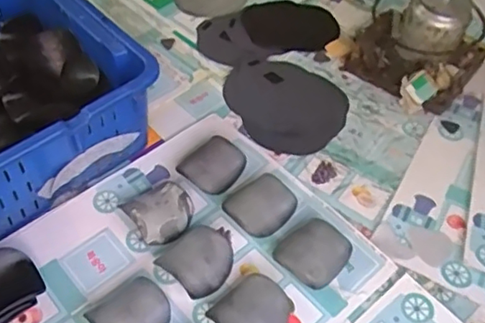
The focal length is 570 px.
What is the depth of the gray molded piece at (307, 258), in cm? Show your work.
Opposite edges: (291, 231), (340, 272)
Actual size ≈ 8.7 cm
Apparent size = √((340 - 291)² + (272 - 231)²) = 64 px
Distance from the camera = focal length × actual size / apparent size = 570 × 8.7 / 64 = 77.5 cm
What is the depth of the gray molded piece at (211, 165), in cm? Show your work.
Opposite edges: (195, 185), (235, 145)
Actual size ≈ 8.7 cm
Apparent size = √((235 - 195)² + (185 - 145)²) = 57 px
Distance from the camera = focal length × actual size / apparent size = 570 × 8.7 / 57 = 87.0 cm
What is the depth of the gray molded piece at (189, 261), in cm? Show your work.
Opposite edges: (228, 231), (179, 283)
Actual size ≈ 9.6 cm
Apparent size = √((228 - 179)² + (283 - 231)²) = 71 px
Distance from the camera = focal length × actual size / apparent size = 570 × 9.6 / 71 = 77.1 cm
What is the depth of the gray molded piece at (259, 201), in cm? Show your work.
Opposite edges: (284, 184), (241, 227)
Actual size ≈ 8.9 cm
Apparent size = √((284 - 241)² + (227 - 184)²) = 61 px
Distance from the camera = focal length × actual size / apparent size = 570 × 8.9 / 61 = 83.2 cm
